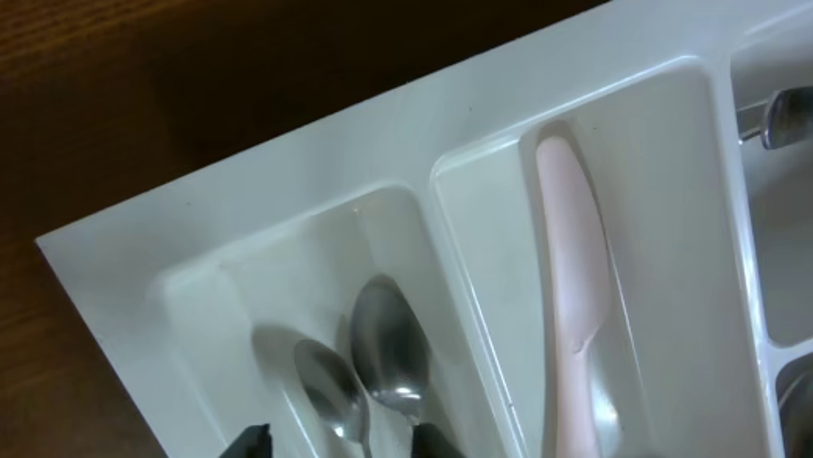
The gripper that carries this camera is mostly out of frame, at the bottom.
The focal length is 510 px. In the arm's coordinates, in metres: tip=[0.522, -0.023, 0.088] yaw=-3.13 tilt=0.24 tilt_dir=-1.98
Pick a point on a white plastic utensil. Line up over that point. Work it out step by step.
White plastic utensil: at (578, 246)
Spot straight below the gripper: (319, 303)
Gap right in the picture ≈ 0.096 m
Gap up in the picture ≈ 0.021 m
Picture right, in the arm's axes = (cos(yaw), sin(yaw)) = (cos(-3.13), sin(-3.13)) = (-1.000, -0.012)
Picture up, in the arm's axes = (-sin(yaw), cos(yaw)) = (0.012, -1.000)
Move = gap right × picture right + gap up × picture up = 0.096 × (-1.000, -0.012) + 0.021 × (0.012, -1.000) = (-0.096, -0.022) m
Target = tip + move = (0.522, -0.023) + (-0.096, -0.022) = (0.426, -0.045) m
Length of the move = √((-0.096)² + (-0.022)²) = 0.098 m
Lined up to begin with (within 0.02 m)? 0.098 ≥ 0.02, so no
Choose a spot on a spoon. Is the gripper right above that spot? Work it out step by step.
Spoon: at (387, 334)
Spot straight below the gripper: (319, 303)
Gap right in the picture ≈ 0.025 m
Gap up in the picture ≈ -0.010 m
Picture right, in the arm's axes = (cos(yaw), sin(yaw)) = (cos(-3.13), sin(-3.13)) = (-1.000, -0.012)
Picture up, in the arm's axes = (-sin(yaw), cos(yaw)) = (0.012, -1.000)
Move = gap right × picture right + gap up × picture up = 0.025 × (-1.000, -0.012) + (-0.010) × (0.012, -1.000) = (-0.025, 0.010) m
Target = tip + move = (0.522, -0.023) + (-0.025, 0.010) = (0.497, -0.013) m
Length of the move = √((-0.025)² + 0.010²) = 0.027 m
Lined up (within 0.02 m)? 0.027 ≥ 0.02, so no
